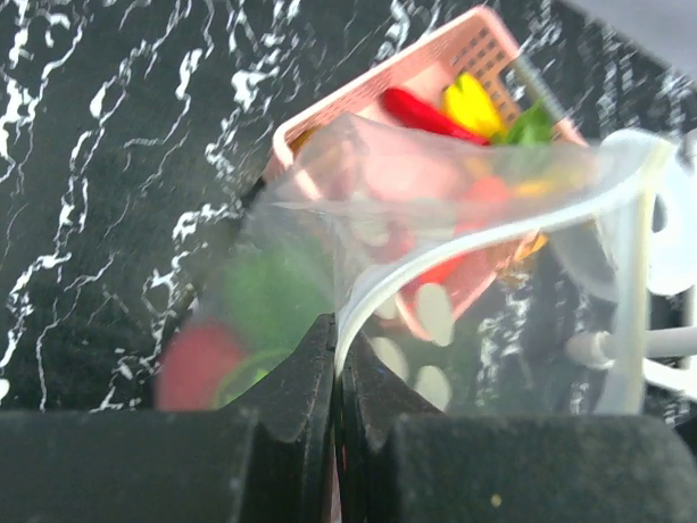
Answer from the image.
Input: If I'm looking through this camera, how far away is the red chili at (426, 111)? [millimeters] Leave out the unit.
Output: 498
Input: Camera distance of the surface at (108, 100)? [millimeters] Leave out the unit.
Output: 413
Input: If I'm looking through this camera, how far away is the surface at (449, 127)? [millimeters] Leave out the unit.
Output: 498
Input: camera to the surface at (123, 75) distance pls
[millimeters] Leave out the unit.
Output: 423
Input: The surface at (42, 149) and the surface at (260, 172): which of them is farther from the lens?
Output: surface at (260, 172)
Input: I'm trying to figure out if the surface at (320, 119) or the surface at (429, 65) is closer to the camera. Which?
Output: surface at (320, 119)
